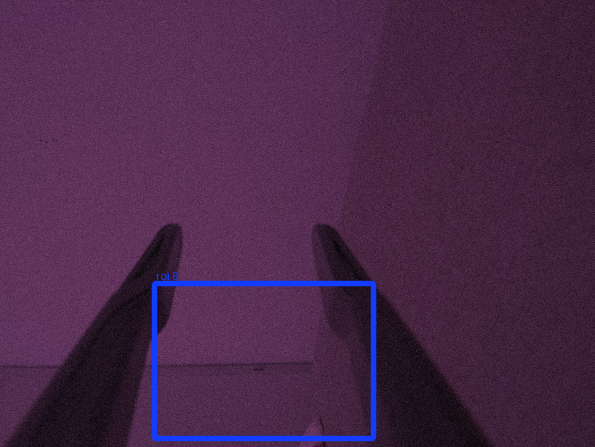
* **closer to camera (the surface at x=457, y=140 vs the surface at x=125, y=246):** the surface at x=457, y=140
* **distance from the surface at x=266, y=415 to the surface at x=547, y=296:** 954 millimetres
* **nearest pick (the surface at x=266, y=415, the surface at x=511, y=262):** the surface at x=511, y=262
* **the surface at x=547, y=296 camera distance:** 165 millimetres
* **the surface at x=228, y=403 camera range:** 956 millimetres
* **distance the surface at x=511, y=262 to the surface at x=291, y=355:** 970 millimetres
